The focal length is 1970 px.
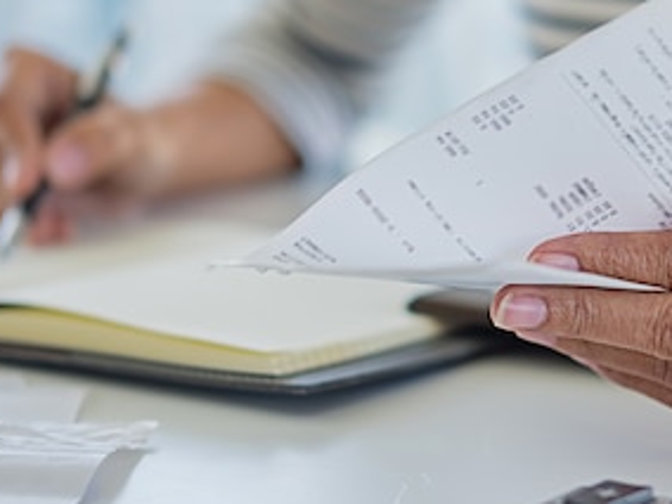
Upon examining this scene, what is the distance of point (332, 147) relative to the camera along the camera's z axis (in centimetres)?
158

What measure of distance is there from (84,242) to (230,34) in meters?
0.45

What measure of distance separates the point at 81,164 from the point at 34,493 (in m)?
0.62

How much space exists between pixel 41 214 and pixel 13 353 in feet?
1.08

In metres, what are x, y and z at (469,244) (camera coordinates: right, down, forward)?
(0.05, 0.00, 0.67)

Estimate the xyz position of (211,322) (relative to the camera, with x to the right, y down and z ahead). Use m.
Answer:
(-0.06, 0.03, 0.89)

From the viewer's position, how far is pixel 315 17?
1.58 meters

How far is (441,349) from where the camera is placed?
0.90 m

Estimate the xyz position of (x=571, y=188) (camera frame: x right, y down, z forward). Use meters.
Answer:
(0.08, -0.02, 0.67)

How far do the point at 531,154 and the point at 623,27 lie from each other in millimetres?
53

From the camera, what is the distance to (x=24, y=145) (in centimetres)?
127

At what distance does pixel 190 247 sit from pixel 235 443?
35 centimetres

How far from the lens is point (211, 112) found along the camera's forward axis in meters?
1.49

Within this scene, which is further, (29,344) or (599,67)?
(29,344)

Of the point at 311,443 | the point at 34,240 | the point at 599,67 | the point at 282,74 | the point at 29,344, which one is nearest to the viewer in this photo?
the point at 599,67

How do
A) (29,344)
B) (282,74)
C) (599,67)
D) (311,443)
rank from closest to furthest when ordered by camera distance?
1. (599,67)
2. (311,443)
3. (29,344)
4. (282,74)

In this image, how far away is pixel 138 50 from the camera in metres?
4.00

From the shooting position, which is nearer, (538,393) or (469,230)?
(469,230)

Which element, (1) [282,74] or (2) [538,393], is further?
(1) [282,74]

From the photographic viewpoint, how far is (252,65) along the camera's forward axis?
1.55 m

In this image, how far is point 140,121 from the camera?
139 centimetres

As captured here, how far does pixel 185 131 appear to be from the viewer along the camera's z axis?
1.43 meters
